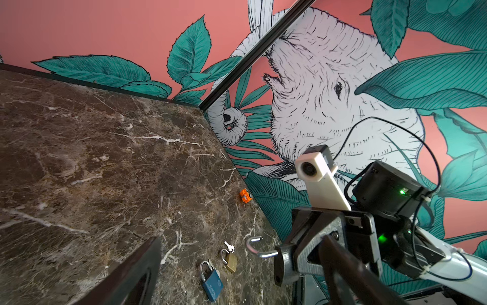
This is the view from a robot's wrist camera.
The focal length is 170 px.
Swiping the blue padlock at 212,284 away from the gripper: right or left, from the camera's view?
Left.
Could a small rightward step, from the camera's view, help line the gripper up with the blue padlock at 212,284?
No.
